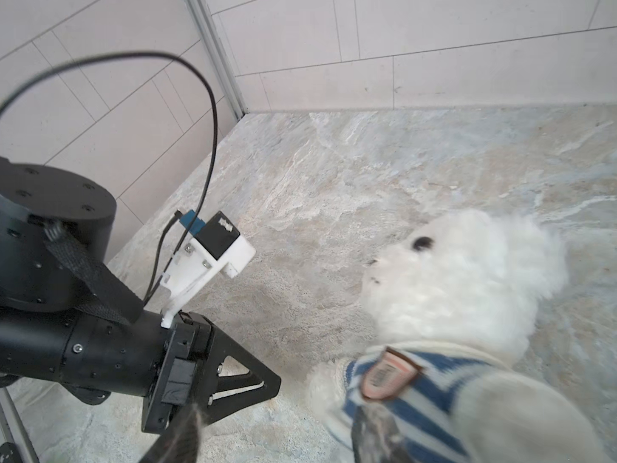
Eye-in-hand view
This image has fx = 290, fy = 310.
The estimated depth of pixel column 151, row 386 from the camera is 177 millimetres.
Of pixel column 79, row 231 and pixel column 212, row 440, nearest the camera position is pixel column 79, row 231.
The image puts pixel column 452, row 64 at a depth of 513 millimetres.
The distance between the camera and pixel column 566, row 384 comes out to 247 millimetres.
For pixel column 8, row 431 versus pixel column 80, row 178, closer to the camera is pixel column 80, row 178.
